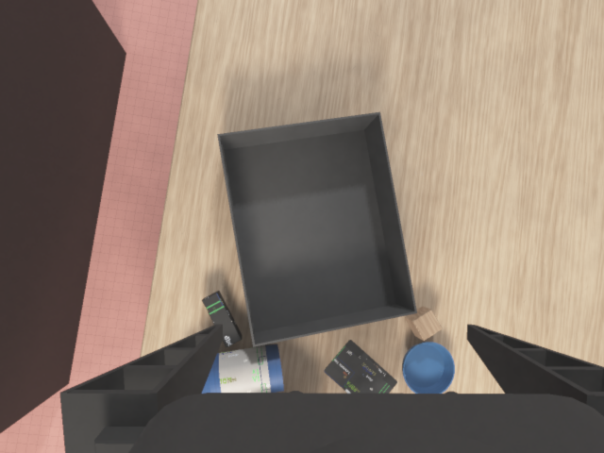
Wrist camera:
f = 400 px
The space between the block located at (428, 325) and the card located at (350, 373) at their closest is 60 mm.
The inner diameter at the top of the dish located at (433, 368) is 66 mm.
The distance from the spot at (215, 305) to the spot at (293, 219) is 144 mm.
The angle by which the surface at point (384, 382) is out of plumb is 90°.
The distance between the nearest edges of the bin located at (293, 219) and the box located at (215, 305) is 13 mm.
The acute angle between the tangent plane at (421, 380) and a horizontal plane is 0°.
